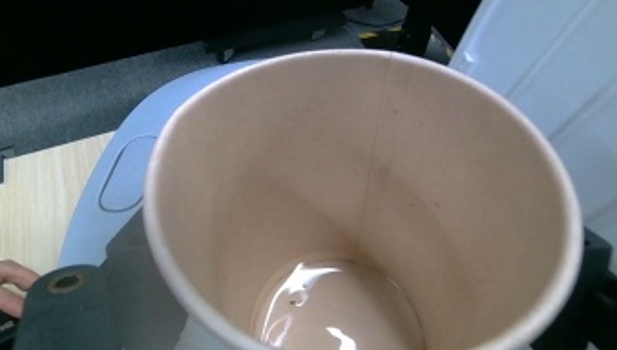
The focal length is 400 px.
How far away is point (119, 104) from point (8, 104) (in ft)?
1.317

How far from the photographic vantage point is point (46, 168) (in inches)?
18.63

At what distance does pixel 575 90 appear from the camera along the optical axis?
0.129m

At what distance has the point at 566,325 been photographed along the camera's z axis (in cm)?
7.4

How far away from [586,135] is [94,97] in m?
1.619

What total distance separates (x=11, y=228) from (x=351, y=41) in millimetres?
1512

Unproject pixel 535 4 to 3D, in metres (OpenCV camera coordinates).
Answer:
(0.089, -0.067, 0.156)

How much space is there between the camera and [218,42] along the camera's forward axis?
1.522m

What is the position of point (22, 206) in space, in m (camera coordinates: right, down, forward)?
(-0.326, 0.036, 0.441)

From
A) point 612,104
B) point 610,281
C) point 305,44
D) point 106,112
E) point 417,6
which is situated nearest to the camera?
point 610,281

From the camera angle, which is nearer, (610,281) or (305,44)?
(610,281)

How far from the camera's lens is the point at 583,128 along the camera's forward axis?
124 millimetres

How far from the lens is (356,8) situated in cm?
171.7

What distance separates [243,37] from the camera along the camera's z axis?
1.547 metres

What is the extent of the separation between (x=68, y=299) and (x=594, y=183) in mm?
134

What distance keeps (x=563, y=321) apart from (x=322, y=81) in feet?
0.245

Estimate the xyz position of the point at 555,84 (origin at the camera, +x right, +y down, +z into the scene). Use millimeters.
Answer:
(86, -31, 138)

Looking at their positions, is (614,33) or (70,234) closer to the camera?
(614,33)

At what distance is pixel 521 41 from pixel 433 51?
1.653 meters

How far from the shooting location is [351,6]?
65.41 inches

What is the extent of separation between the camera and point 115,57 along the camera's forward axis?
139.1 cm

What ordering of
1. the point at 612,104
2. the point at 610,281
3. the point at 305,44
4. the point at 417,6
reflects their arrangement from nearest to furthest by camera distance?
1. the point at 610,281
2. the point at 612,104
3. the point at 417,6
4. the point at 305,44

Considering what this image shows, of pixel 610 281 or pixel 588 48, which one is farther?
pixel 588 48
